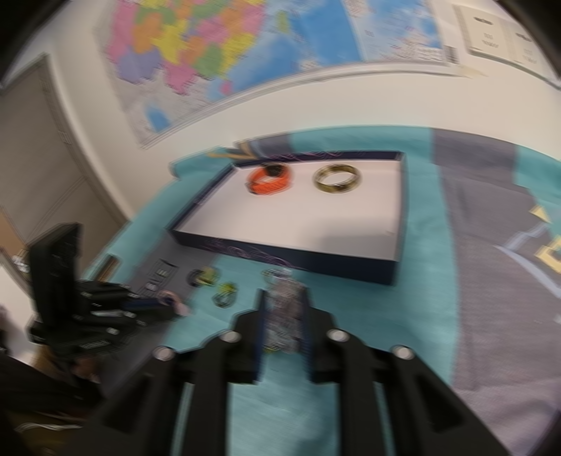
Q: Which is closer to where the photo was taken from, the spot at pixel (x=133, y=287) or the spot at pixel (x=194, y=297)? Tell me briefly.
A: Looks like the spot at pixel (x=194, y=297).
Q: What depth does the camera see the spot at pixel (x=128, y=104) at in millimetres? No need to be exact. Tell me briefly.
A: Depth: 488 millimetres.
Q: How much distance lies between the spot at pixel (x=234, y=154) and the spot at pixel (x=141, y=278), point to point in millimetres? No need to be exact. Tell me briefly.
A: Somewhere around 336 millimetres.
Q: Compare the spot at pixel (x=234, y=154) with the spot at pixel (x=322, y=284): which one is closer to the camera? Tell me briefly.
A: That would be the spot at pixel (x=322, y=284).
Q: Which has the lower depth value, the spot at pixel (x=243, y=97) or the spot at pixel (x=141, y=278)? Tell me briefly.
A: Going with the spot at pixel (x=141, y=278).
